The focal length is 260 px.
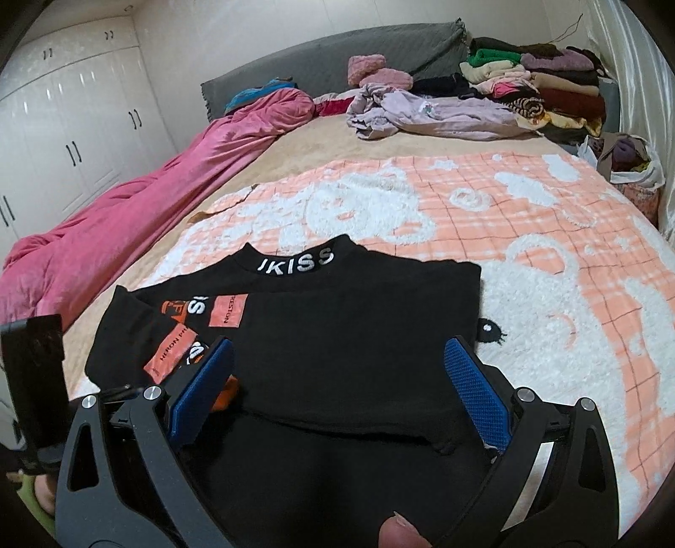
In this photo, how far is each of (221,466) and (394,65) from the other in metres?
2.055

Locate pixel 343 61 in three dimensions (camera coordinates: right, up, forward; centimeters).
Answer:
(4.3, 149.3, 143.5)

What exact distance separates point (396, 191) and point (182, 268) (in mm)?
394

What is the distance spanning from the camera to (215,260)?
1.271ft

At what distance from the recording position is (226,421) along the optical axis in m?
0.176

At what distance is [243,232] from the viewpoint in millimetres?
442

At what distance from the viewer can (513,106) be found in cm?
95.2

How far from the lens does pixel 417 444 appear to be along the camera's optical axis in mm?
136

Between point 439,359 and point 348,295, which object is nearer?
point 439,359

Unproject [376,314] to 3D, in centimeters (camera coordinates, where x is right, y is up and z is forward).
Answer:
(3.4, -4.0, 22.2)

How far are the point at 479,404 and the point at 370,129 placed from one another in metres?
0.813

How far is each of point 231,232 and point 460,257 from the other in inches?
15.20

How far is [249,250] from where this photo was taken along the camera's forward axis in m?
0.331

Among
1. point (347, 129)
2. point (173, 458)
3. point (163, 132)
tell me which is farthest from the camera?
point (163, 132)

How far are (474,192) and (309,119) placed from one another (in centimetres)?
135.9

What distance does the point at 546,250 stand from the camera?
9.16 inches

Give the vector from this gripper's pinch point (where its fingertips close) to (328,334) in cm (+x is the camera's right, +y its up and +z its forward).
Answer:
(-0.9, -2.1, 9.0)

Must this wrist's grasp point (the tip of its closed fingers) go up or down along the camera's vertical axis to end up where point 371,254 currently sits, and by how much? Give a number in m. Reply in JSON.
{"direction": "up", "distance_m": 0.051}

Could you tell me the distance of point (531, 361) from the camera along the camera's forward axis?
0.512ft

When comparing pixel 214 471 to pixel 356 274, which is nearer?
pixel 214 471

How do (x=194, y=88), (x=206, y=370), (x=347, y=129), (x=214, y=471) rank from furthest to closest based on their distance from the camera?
(x=194, y=88) > (x=347, y=129) > (x=214, y=471) > (x=206, y=370)

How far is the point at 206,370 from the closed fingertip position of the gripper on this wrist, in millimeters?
68

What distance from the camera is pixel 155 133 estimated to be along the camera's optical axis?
6.476 feet

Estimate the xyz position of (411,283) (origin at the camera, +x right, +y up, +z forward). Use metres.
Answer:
(0.068, -0.014, 0.235)

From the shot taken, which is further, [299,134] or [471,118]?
[299,134]

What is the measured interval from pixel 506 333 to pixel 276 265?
256 millimetres

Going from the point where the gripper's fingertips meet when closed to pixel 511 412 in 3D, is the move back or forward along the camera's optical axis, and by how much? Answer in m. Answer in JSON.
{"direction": "back", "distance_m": 0.072}
